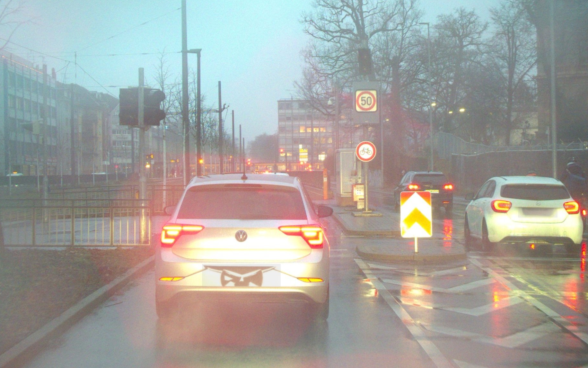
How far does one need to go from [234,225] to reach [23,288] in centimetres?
374

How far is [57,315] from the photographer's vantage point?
10.4 meters

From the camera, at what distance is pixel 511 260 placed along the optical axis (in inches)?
713

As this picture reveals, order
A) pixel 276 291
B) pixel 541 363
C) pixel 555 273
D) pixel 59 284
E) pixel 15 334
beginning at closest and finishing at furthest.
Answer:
pixel 15 334 → pixel 276 291 → pixel 59 284 → pixel 541 363 → pixel 555 273

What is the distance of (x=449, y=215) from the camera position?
18.3 metres

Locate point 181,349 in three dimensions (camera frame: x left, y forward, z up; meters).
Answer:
(0.99, 9.67, -1.44)

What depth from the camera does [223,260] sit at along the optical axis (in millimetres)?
9943

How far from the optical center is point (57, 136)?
103ft

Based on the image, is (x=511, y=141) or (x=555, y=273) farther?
(x=555, y=273)

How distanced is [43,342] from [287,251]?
91.7 inches

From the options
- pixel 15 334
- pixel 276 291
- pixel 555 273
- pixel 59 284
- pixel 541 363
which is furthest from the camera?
pixel 555 273

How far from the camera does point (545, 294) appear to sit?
17.9 m

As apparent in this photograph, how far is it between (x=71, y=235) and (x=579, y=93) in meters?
9.10

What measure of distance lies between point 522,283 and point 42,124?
690 inches

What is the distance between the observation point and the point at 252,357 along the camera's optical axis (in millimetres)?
9833

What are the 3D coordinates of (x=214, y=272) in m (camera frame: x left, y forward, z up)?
(0.72, 9.89, -0.79)

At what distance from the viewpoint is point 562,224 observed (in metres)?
19.5

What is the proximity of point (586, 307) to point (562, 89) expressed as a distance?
4.17 meters

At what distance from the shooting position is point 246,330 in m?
9.82

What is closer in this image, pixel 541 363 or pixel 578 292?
pixel 541 363

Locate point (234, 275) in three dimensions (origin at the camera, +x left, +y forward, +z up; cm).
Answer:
(53, 991, -81)

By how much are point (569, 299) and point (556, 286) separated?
169 centimetres

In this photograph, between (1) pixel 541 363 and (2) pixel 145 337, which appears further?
(1) pixel 541 363
